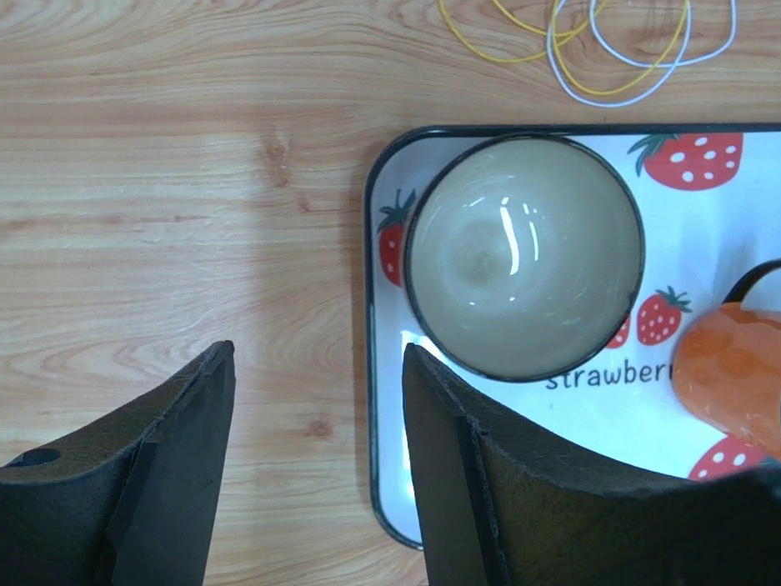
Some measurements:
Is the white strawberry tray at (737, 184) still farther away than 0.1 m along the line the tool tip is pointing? Yes
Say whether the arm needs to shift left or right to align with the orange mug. I'm going with right.
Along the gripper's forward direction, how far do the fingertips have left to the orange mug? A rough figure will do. Roughly 0.09 m ahead of the tips.
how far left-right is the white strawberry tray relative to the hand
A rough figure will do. Probably 0.28 m to the right.
